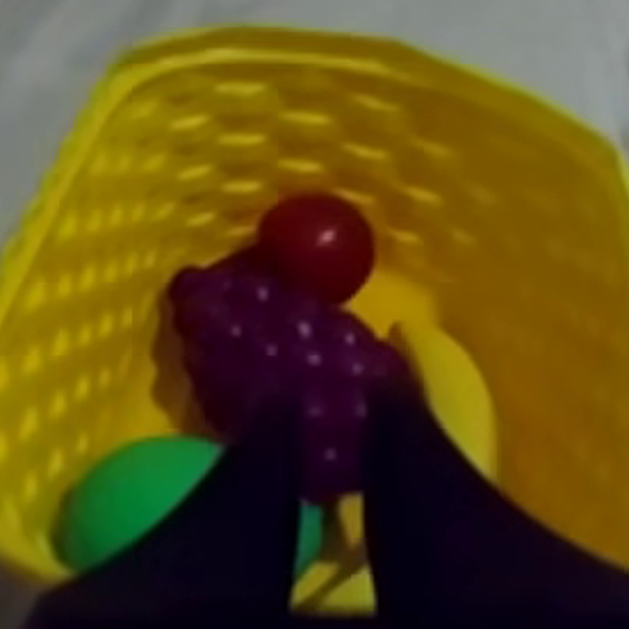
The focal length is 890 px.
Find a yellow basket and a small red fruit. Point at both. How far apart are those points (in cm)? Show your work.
Yellow basket: pixel (554, 229), depth ~ 32.1 cm
Small red fruit: pixel (315, 244), depth ~ 33.9 cm
Difference in the image plane ~ 8.9 cm
Depth difference = 33.9 - 32.1 = 1.8 cm
Straight-line distance = sqrt(difference in the image plane**2 + depth difference**2) = sqrt(8.9**2 + 1.8**2) = 9.1 cm
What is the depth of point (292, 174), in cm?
36.8
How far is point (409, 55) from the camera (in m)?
0.336
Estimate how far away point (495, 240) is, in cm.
34.8
